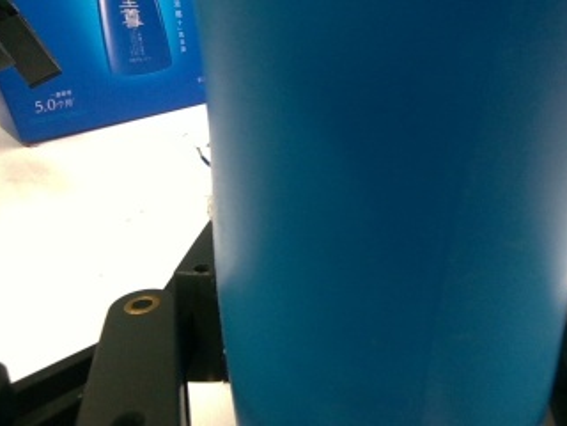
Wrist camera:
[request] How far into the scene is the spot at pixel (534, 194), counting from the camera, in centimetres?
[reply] 4.3 cm
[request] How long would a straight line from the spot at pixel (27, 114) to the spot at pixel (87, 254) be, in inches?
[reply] 8.5 in
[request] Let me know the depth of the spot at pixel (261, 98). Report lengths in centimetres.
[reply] 4.5 cm
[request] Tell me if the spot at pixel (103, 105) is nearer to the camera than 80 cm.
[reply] yes
